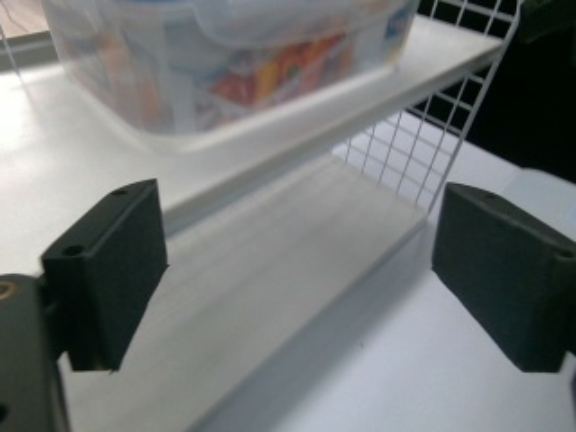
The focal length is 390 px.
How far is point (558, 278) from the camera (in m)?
0.07
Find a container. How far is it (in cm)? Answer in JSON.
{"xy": [189, 63], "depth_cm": 14.5}
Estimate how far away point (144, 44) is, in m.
0.14
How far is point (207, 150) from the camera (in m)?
0.17
